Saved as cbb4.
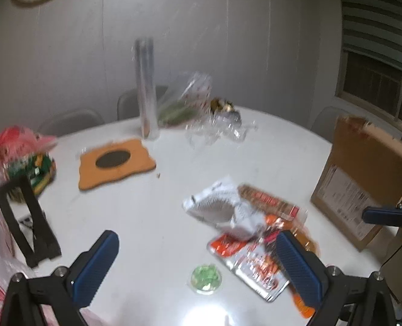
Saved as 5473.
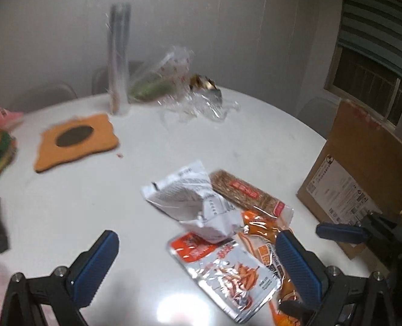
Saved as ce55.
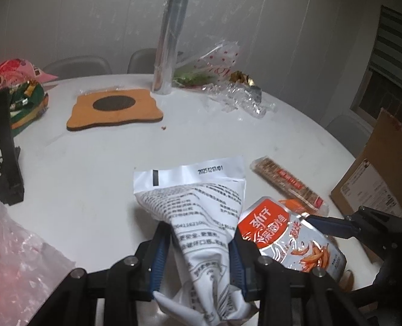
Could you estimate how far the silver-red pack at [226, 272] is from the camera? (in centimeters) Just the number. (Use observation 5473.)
16.3
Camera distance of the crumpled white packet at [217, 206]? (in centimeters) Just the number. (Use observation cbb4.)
24.5
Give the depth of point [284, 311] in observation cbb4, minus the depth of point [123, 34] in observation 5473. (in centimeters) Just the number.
-17.0
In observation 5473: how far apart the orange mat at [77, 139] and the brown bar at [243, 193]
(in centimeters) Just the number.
33.3
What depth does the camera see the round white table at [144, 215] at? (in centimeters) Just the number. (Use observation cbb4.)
28.5
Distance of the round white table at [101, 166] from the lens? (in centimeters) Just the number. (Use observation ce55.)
21.0
